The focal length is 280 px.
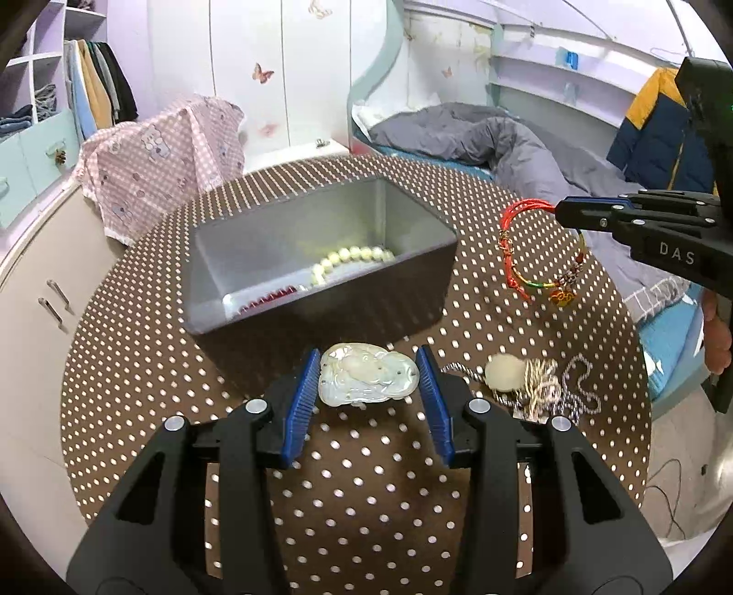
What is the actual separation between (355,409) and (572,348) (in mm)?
155

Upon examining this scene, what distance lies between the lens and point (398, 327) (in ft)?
0.54

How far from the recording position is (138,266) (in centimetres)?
23.9

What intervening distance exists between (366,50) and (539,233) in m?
1.65

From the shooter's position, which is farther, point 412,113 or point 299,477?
point 412,113

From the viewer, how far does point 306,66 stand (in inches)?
47.33

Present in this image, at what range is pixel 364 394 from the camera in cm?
10.9

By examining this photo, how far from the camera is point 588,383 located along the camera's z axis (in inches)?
5.44

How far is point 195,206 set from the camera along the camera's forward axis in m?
0.33

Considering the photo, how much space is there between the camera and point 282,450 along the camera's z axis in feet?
0.20

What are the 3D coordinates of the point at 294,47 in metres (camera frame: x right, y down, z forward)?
(-0.399, -1.283, 1.097)

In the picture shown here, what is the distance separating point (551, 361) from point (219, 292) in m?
0.24

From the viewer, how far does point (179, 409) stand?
0.14 m

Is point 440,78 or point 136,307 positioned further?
point 440,78

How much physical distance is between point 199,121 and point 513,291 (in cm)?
98.2

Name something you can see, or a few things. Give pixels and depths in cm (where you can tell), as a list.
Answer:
- round pale pendant [504, 373]: 14.4 cm
- brown dotted round table [367, 481]: 11.4 cm
- dark metal box [426, 270]: 14.2 cm
- red bead bracelet [268, 300]
- pale jade pendant [367, 380]: 11.1 cm
- pearl strand [353, 261]

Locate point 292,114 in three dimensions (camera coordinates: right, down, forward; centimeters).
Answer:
(-43.2, -96.8, 136.7)

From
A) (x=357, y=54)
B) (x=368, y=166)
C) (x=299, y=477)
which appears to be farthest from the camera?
(x=357, y=54)
